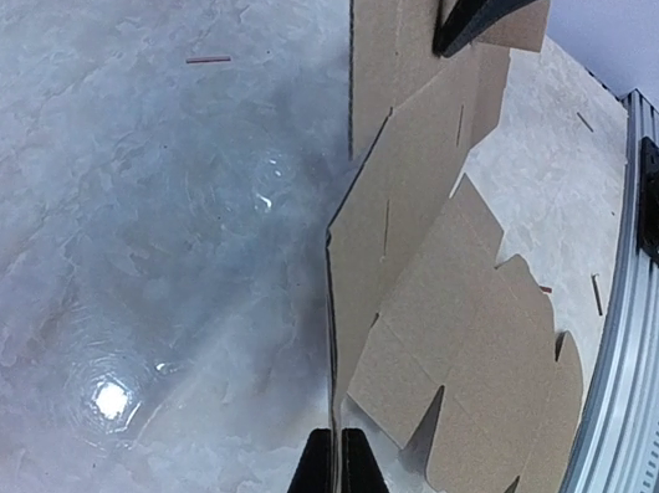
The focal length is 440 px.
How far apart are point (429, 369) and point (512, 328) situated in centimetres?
8.9

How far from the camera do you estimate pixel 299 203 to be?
11.79 inches

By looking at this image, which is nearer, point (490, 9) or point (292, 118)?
point (490, 9)

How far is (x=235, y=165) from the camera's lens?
0.963 feet

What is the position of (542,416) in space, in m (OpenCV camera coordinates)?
(0.158, 0.128, 0.285)

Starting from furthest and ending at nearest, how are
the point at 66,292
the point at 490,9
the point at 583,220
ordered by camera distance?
the point at 583,220, the point at 66,292, the point at 490,9

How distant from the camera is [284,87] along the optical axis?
1.079ft

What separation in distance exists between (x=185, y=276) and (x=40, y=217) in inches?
4.12

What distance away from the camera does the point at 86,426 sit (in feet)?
0.691

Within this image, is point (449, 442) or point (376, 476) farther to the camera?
point (449, 442)

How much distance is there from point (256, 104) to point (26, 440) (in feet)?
0.911

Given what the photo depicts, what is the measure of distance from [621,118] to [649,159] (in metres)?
0.071

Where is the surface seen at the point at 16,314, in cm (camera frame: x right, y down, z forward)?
(-18.7, 4.3, 21.5)

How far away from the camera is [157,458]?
0.218 metres

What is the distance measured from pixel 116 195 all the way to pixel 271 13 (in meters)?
0.218

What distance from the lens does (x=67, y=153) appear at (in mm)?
257

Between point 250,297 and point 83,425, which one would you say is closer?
point 83,425

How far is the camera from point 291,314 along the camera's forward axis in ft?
0.894

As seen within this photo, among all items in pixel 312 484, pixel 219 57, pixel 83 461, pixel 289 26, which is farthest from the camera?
pixel 289 26

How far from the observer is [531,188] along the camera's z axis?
0.383m

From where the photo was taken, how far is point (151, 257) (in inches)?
10.05

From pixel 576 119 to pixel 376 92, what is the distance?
0.449 metres

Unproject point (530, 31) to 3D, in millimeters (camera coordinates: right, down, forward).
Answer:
(104, -110, 192)
